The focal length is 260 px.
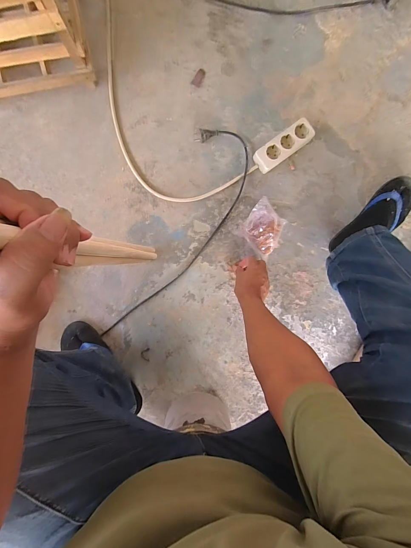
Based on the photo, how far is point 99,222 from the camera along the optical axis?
706mm

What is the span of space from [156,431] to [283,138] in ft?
2.33

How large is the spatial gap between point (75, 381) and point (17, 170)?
0.59m

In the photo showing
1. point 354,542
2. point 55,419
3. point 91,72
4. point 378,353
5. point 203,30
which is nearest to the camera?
point 354,542

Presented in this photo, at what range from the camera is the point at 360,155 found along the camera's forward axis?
71.1 cm

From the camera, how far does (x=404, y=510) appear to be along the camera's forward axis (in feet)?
0.60

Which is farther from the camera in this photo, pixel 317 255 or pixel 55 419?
pixel 317 255

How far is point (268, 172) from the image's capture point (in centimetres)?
70.7

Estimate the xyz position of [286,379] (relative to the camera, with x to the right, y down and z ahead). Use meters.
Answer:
(0.112, 0.146, 0.361)

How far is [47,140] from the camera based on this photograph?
2.242 feet

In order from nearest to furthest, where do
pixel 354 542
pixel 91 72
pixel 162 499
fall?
pixel 354 542 → pixel 162 499 → pixel 91 72

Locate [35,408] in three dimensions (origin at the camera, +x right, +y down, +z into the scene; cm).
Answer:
(-20.3, 16.1, 31.2)

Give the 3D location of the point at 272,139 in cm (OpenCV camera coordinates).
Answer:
(17.3, -34.6, 67.0)

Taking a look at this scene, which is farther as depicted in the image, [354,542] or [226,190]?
[226,190]

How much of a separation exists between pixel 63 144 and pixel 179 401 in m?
0.76

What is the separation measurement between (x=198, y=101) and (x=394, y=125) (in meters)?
0.55

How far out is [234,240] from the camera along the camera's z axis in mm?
726

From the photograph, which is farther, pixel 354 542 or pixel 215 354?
pixel 215 354

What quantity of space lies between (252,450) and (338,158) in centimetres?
72.9

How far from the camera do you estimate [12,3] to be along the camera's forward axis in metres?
0.44

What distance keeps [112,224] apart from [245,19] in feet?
2.14

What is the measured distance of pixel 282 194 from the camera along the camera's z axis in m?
0.71

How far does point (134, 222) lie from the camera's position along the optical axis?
2.299 ft
